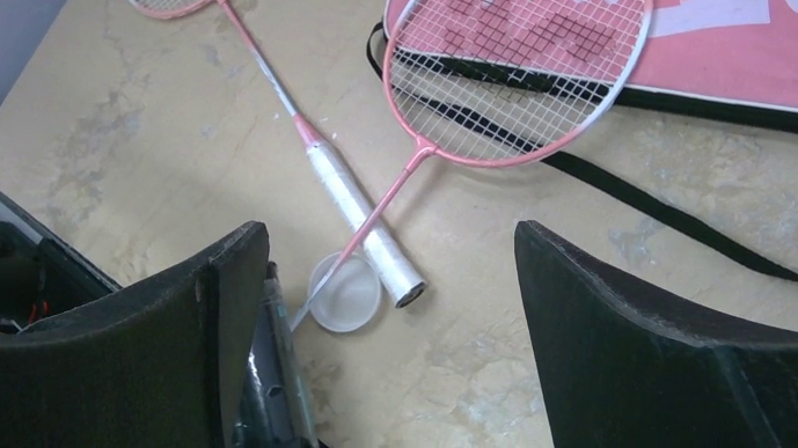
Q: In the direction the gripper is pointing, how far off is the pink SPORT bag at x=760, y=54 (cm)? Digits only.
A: 20
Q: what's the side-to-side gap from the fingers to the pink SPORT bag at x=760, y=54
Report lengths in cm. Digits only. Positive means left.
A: -25
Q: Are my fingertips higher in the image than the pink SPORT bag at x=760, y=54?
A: no
